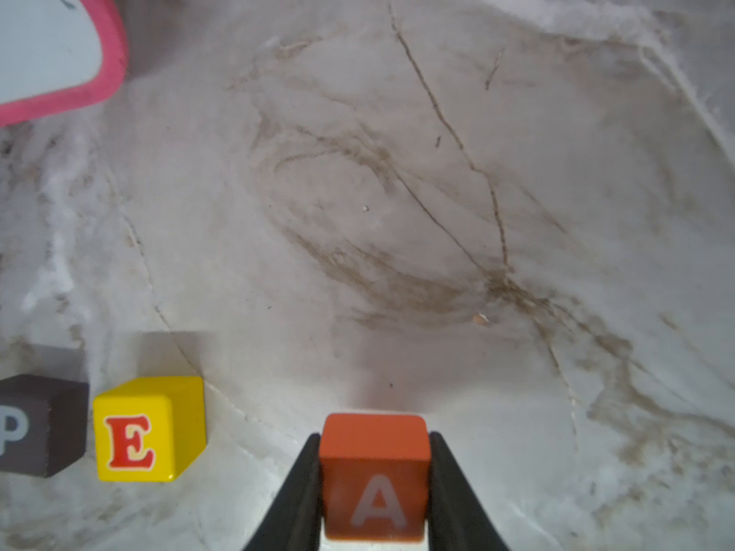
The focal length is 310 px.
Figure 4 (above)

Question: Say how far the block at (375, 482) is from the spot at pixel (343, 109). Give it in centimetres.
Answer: 11.7 cm

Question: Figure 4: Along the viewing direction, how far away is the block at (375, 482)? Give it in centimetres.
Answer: 8.2 cm

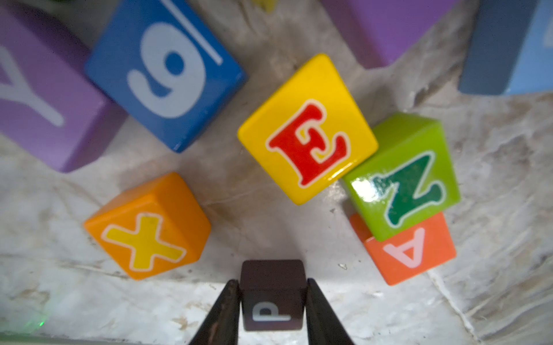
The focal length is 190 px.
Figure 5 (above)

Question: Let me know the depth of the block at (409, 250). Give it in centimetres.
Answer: 7.5 cm

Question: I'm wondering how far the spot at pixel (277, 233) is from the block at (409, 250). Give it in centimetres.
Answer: 5.3 cm

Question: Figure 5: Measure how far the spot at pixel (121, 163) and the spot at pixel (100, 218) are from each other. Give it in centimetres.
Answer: 2.1 cm

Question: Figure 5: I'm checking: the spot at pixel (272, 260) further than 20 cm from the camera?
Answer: No

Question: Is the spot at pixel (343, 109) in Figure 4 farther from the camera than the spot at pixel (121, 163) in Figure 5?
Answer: Yes

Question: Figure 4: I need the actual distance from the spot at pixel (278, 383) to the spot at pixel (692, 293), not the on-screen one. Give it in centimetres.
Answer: 15.8 cm

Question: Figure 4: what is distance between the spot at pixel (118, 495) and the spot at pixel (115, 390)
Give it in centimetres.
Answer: 5.1 cm

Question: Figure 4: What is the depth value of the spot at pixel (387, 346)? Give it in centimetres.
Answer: 12.0 cm

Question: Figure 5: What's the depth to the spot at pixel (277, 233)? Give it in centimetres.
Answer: 8.9 cm

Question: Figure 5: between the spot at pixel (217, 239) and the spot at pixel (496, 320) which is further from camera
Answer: The spot at pixel (496, 320)

